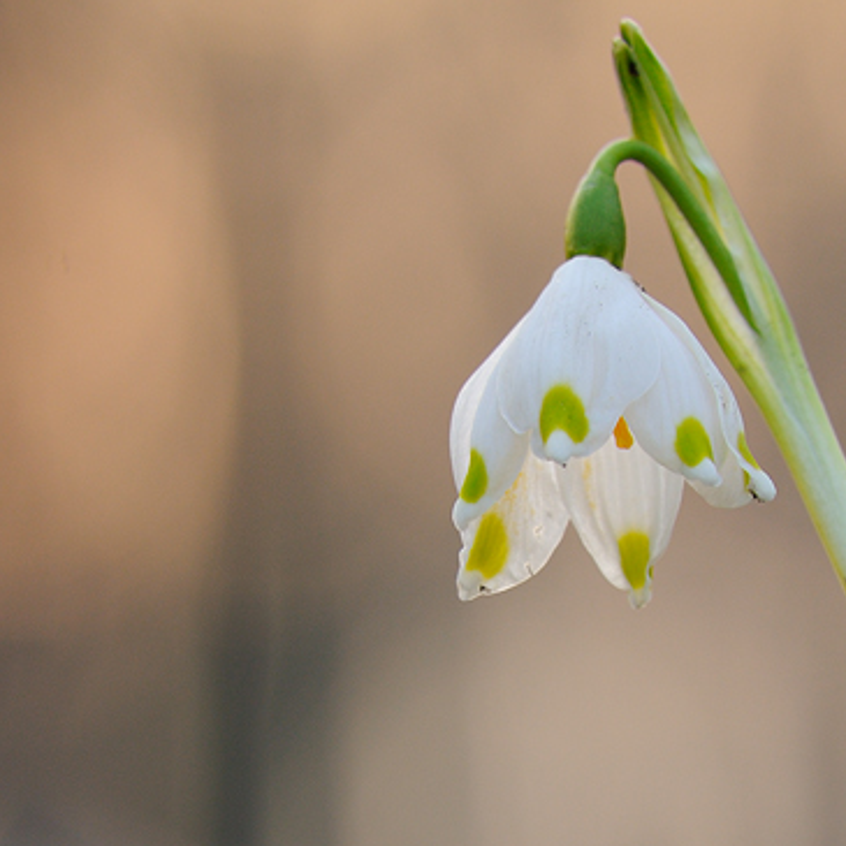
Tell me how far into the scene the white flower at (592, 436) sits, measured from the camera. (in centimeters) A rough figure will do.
8 cm
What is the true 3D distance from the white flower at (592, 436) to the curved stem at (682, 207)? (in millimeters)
23 mm
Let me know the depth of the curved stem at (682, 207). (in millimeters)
95 mm
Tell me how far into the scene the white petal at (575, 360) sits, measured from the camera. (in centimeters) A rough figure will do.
8 cm
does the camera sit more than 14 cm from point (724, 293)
No
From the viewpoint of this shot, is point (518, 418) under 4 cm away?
No
